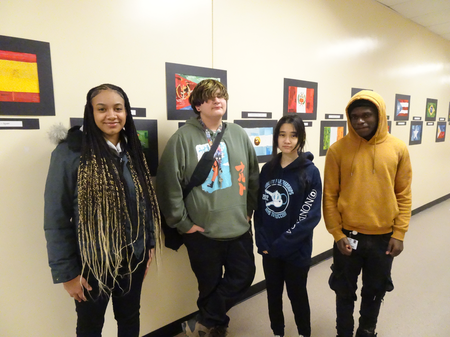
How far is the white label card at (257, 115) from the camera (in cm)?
218.9
